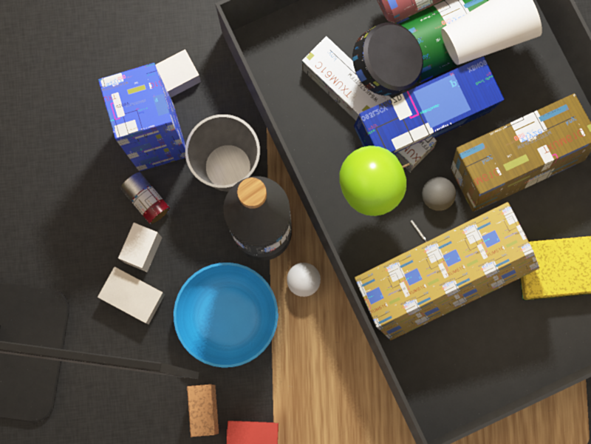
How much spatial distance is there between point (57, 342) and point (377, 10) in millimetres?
601

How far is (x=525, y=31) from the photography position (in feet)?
4.789

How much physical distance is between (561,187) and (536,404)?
280 millimetres

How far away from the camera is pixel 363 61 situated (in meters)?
1.449

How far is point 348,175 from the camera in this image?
4.659ft

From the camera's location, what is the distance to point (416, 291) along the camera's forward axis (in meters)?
1.448

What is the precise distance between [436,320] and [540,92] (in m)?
0.330

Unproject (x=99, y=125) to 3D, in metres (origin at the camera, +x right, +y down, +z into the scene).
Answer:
(-0.258, -0.127, 1.585)

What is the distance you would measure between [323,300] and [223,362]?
5.98 inches

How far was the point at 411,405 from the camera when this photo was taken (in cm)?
152.4

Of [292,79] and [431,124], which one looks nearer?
[431,124]

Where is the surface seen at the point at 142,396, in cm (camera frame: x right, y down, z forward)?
(-19.4, 22.1, 153.3)

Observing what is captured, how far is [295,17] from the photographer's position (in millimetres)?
1600

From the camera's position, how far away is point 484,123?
5.171 feet

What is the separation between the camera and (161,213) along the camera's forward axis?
1.542 m

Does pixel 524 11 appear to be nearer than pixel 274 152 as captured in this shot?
Yes

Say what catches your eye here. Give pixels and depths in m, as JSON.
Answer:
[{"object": "box", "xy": [143, 117], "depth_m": 1.381}, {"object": "ball", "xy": [439, 194], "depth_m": 1.521}]

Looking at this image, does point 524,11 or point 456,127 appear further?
point 456,127
